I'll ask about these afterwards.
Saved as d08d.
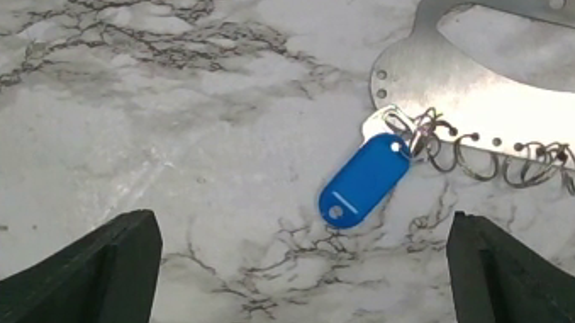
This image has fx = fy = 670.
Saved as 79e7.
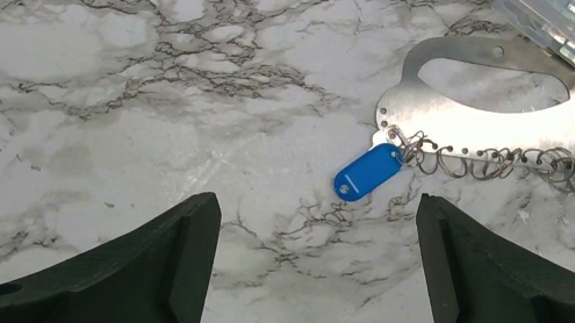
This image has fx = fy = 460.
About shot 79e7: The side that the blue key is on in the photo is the right.
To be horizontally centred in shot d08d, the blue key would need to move left.
